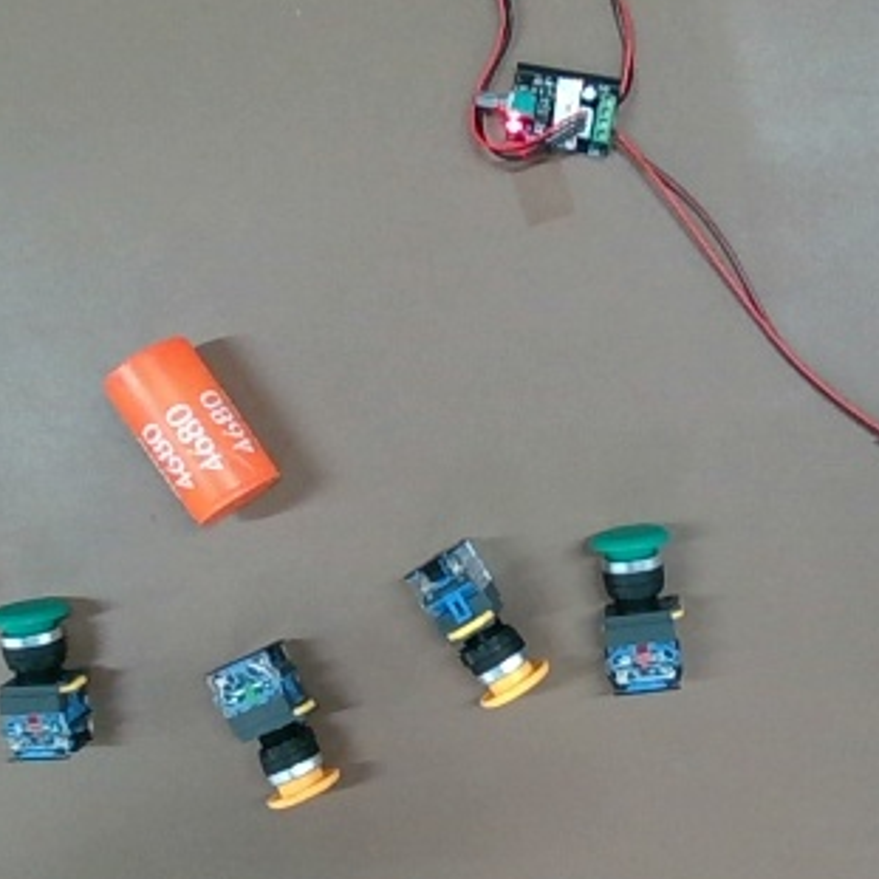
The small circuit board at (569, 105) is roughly 1.4 inches across.
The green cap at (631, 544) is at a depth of 20.3 inches.
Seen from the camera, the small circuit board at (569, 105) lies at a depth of 19.7 inches.
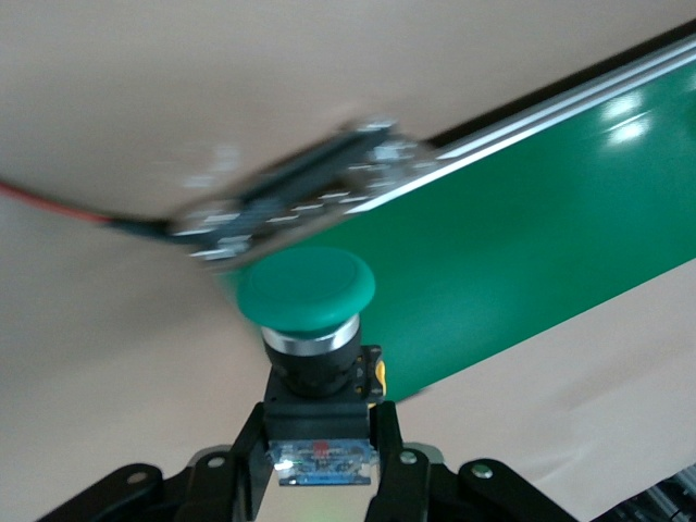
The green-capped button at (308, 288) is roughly 1.4 inches across.
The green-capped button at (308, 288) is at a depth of 4.3 inches.
